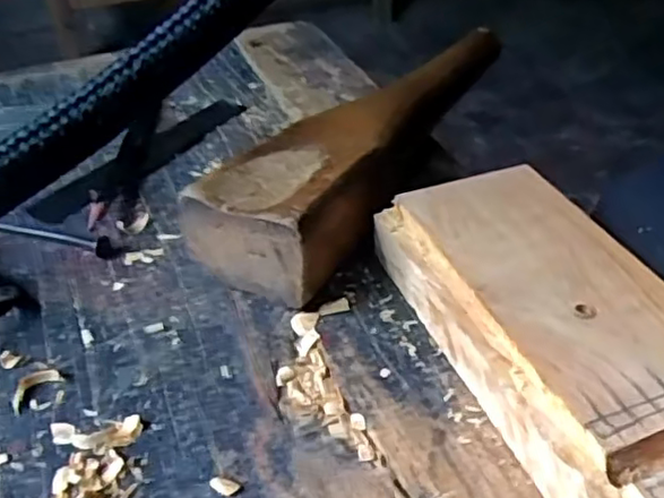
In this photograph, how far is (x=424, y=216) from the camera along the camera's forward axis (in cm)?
31.3

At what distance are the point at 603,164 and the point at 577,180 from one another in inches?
3.08

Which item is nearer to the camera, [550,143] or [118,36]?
[550,143]

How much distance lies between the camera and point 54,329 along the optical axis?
313 mm

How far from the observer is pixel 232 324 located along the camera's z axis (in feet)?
1.018

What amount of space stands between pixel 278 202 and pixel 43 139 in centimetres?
21.5

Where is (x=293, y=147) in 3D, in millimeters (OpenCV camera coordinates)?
(-18, -48, 338)

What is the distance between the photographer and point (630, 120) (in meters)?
1.423

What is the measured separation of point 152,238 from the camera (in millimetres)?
364

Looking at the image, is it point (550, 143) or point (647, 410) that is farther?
point (550, 143)

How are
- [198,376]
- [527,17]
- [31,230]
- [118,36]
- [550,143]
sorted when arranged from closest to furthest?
1. [198,376]
2. [31,230]
3. [550,143]
4. [118,36]
5. [527,17]

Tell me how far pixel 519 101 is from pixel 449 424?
1.302 metres

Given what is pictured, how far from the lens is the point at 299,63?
1.689 feet

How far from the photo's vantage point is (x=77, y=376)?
29.2 centimetres

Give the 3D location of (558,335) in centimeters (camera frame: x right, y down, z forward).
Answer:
(8.0, 3.1, 25.0)

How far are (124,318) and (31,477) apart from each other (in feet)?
0.263

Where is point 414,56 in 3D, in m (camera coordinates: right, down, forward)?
(0.200, -0.467, 1.728)

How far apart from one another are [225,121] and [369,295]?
18.9 cm

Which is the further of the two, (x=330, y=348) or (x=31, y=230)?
(x=31, y=230)

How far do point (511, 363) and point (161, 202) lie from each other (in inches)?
8.55

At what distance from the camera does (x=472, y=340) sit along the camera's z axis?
25.9cm

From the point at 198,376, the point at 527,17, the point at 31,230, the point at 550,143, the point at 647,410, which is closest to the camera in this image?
the point at 647,410

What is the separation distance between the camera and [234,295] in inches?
12.70
